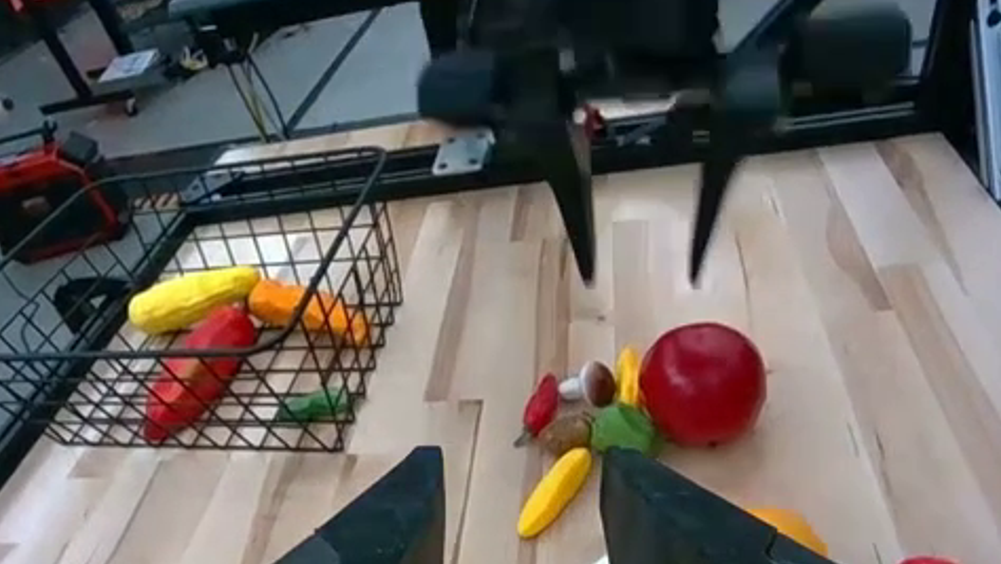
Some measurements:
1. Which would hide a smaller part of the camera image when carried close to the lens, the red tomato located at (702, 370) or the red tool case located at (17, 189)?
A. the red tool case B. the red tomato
B
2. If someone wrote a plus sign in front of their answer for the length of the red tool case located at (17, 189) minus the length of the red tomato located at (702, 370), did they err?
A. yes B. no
B
